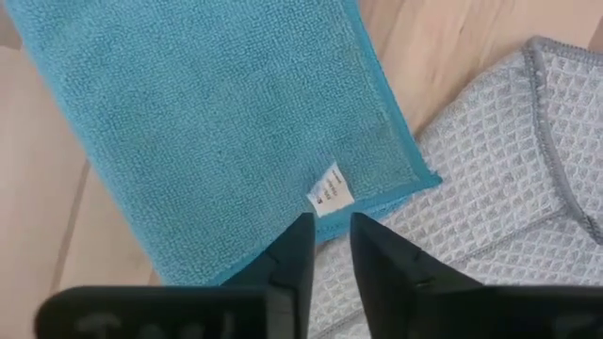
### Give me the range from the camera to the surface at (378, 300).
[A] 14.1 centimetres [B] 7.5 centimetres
[B]

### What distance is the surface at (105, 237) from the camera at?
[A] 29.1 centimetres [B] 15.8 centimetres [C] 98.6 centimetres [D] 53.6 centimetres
[B]

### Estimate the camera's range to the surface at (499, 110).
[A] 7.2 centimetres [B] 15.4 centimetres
[B]

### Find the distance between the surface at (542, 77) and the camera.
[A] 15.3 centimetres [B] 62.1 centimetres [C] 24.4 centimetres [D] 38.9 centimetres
[A]

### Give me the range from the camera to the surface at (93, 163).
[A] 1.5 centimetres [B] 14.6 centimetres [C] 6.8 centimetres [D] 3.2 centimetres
[B]

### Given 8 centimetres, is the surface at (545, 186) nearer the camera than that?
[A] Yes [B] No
[B]

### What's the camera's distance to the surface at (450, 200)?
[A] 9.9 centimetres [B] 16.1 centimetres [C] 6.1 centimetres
[B]

